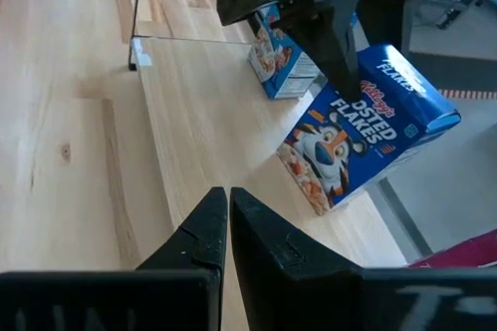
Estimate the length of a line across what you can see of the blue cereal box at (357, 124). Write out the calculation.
Physical size ≈ 12.4 cm
Edge pixels: (291, 172), (424, 77)
Size in pixels = sqrt((424 - 291)^2 + (172 - 77)^2) = 163 px
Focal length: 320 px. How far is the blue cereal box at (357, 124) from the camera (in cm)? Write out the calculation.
Depth = focal length * physical size / size in pixels = 320 * 12.4 / 163 = 24.3 cm
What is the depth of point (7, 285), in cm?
3.4
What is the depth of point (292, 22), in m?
0.207
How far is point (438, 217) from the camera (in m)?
1.558
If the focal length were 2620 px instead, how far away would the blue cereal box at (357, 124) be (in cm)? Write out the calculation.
Depth = focal length * physical size / size in pixels = 2620 * 12.4 / 163 = 199.3 cm
